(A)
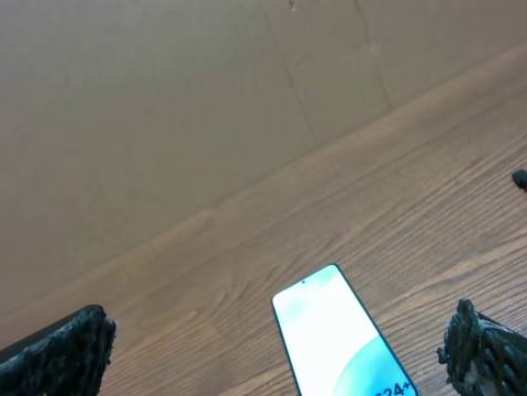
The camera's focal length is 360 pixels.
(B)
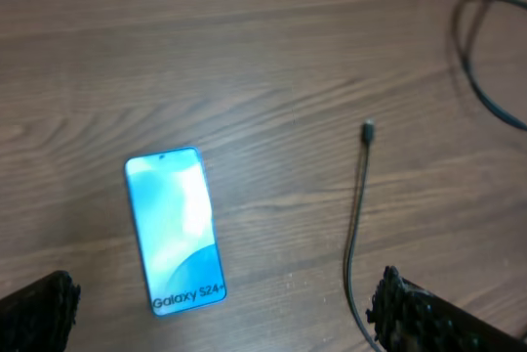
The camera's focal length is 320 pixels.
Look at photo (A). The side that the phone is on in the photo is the right.
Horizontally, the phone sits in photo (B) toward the left.
